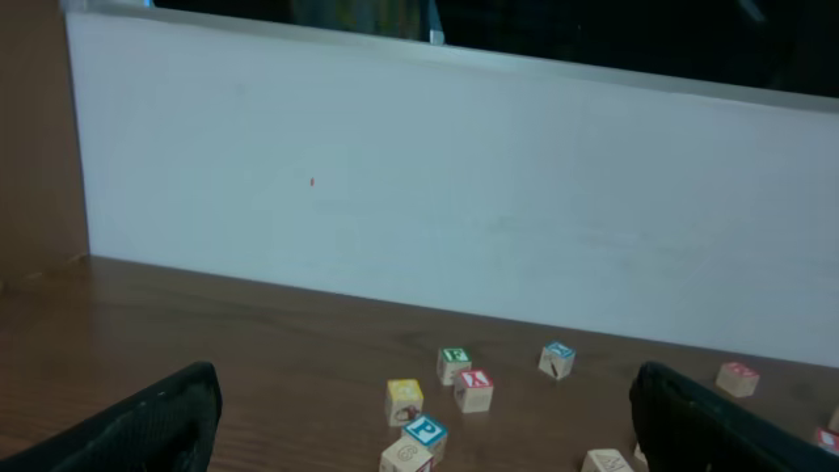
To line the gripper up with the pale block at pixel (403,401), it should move 0.018m left and 0.240m down.
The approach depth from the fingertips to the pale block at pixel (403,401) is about 0.217m.
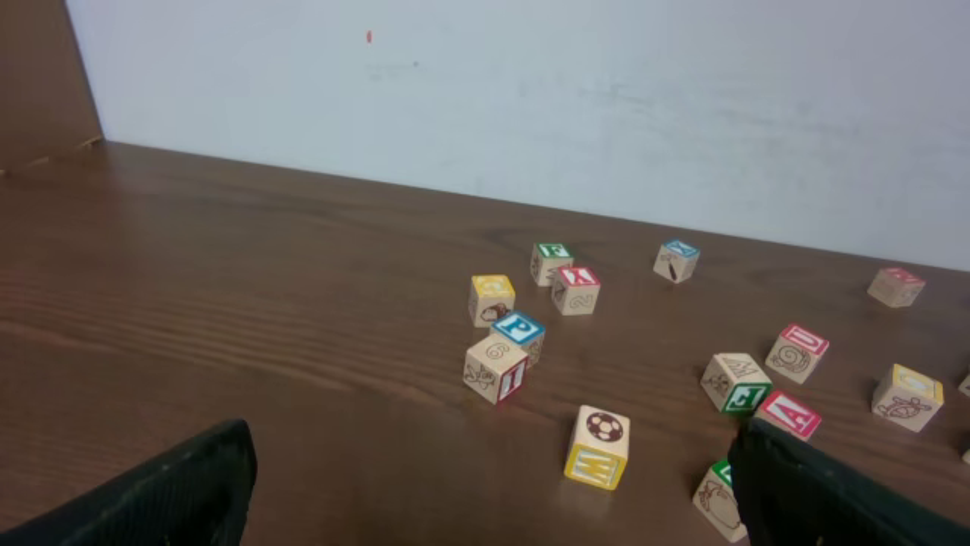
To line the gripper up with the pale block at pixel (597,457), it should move 0.060m right and 0.137m down.
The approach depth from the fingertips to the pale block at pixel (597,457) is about 0.127m.
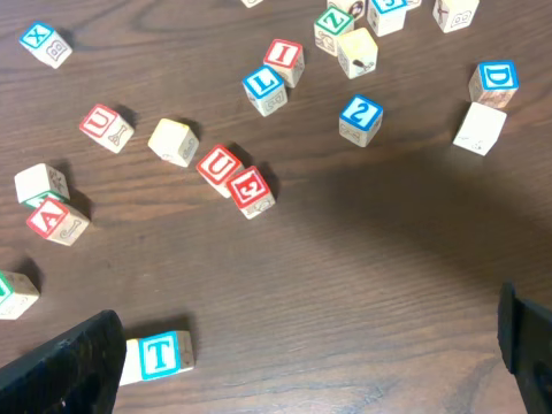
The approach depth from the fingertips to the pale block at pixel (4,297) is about 0.172m.
